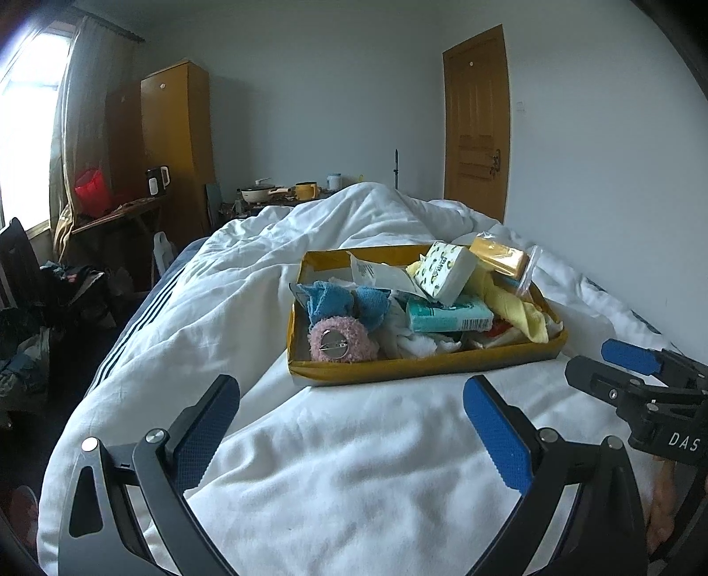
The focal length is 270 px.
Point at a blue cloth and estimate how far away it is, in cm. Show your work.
Pixel: (328, 301)
Edge pixels: (307, 303), (387, 309)
Size in pixels = √((387 − 307)² + (309 − 303)²) = 80 px
True size ≈ 6.9 cm
Distance from the camera = focal length × true size / size in pixels = 270 × 6.9 / 80 = 23.3 cm
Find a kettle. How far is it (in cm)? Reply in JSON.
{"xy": [158, 177], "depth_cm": 144.6}
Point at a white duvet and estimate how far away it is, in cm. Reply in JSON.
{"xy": [367, 479], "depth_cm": 13.6}
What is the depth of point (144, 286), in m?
1.66
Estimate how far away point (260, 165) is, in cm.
223.9
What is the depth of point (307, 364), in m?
0.22
